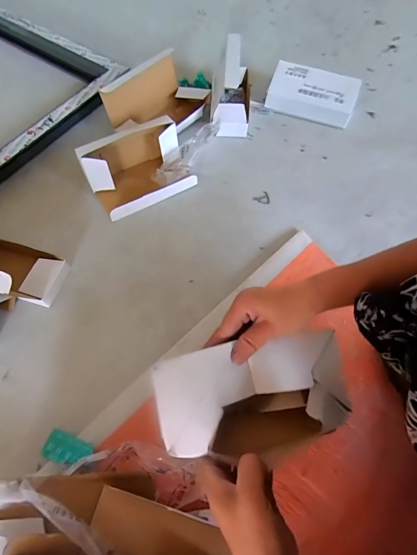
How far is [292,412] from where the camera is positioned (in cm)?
37.6

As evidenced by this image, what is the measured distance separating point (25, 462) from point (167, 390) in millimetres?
319

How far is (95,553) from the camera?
0.327 m

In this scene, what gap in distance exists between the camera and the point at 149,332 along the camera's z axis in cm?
57.4

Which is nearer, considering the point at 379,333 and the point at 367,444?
the point at 379,333

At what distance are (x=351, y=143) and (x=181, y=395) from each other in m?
0.812

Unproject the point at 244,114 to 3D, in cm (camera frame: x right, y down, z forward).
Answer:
(8.8, -40.7, 79.4)

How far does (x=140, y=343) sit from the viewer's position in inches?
22.21

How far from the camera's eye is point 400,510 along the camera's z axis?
0.478 meters

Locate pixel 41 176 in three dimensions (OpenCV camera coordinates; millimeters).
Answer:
(-402, -241, 735)

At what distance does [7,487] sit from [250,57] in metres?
1.499

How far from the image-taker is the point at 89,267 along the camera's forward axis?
2.079 feet

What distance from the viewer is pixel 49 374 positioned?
539 millimetres

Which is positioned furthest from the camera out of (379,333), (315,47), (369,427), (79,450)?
(315,47)

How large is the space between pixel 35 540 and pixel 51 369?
0.258 meters

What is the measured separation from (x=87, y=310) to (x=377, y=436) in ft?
1.809

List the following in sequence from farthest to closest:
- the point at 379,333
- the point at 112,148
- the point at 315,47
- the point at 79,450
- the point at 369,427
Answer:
the point at 315,47, the point at 112,148, the point at 369,427, the point at 79,450, the point at 379,333

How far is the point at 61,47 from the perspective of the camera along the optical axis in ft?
2.853

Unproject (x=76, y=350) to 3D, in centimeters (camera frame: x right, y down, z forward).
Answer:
(-24.6, 13.6, 56.2)

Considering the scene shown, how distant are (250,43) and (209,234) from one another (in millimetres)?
983

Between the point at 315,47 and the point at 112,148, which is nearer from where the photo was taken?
the point at 112,148

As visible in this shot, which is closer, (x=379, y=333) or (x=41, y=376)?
(x=379, y=333)

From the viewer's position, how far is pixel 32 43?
0.904 meters
